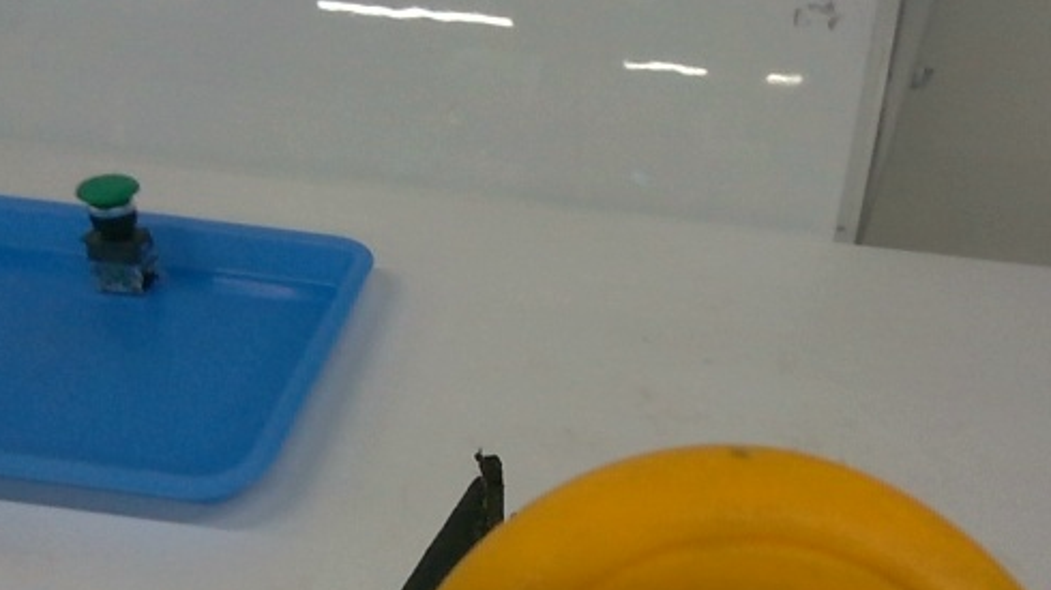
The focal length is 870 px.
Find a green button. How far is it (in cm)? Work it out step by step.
Position in the image: (110, 189)
Opposite edges: (76, 192), (136, 192)
Span in the image = 136 - 76 = 60 px
Physical span ≈ 3.8 cm
Depth = focal length × physical span / span in the image = 870 × 3.8 / 60 = 55.1 cm
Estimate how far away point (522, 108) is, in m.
0.760
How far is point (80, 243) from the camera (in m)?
0.622
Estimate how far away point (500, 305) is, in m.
0.625
